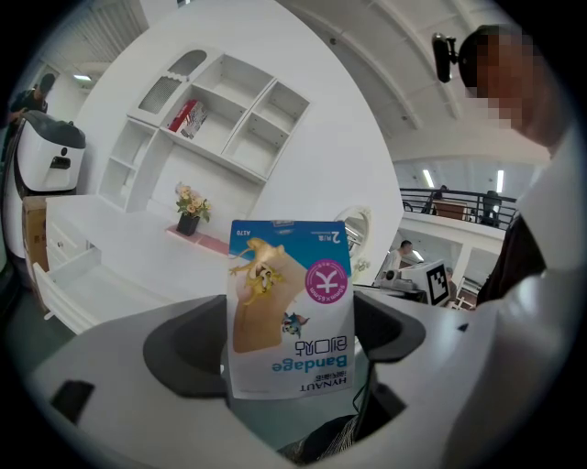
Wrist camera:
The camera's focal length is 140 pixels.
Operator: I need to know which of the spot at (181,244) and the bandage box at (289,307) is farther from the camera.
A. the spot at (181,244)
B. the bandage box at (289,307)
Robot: A.
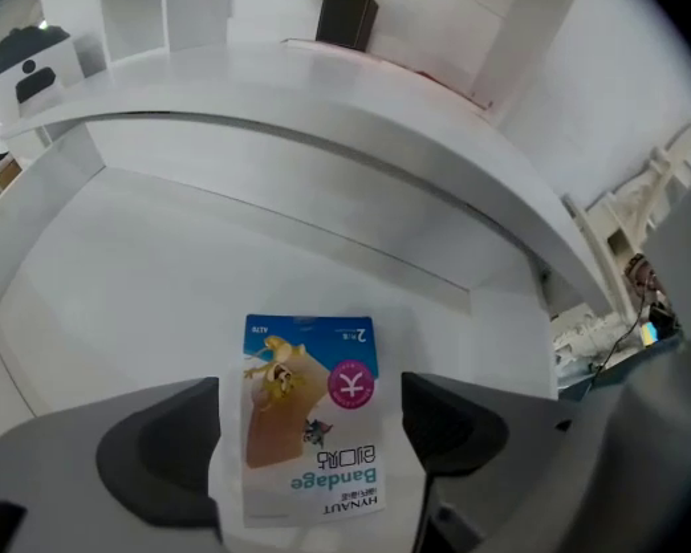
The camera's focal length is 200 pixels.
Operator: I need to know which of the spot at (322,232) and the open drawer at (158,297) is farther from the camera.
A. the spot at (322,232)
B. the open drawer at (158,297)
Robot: A.
